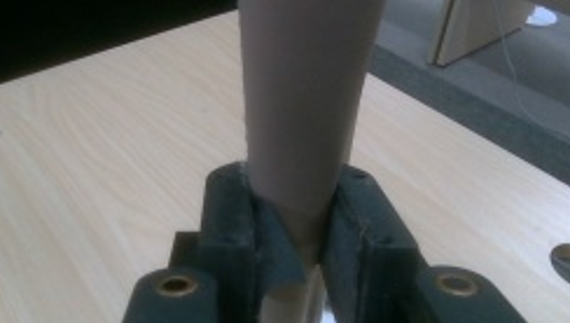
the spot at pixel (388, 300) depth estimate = 7.7 centimetres
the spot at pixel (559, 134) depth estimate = 188.9 centimetres
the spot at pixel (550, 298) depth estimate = 40.5 centimetres
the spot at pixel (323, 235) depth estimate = 9.6 centimetres
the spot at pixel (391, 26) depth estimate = 248.3 centimetres
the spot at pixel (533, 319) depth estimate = 38.8 centimetres
